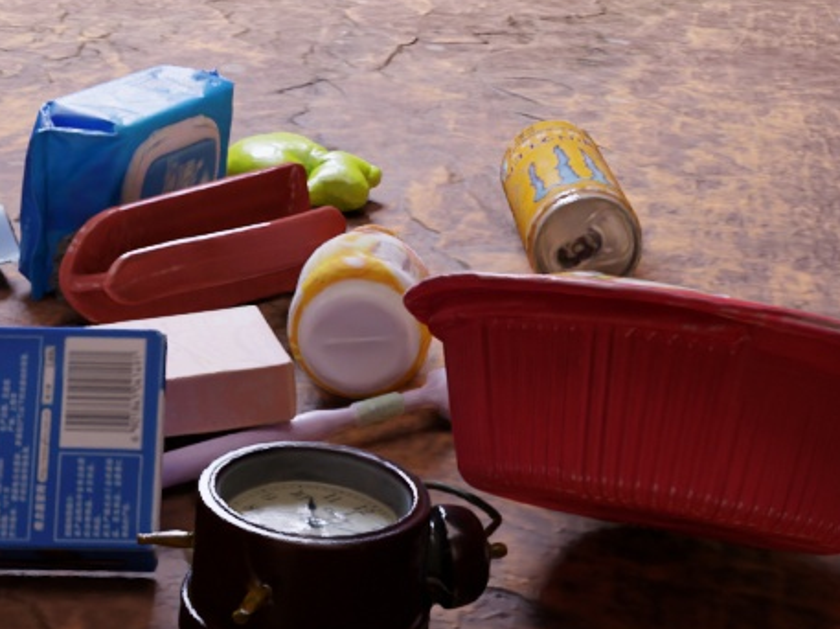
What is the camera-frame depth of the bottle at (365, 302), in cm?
75.3
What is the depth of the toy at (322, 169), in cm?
99.4
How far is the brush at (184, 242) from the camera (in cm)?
80.6
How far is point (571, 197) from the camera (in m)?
0.868
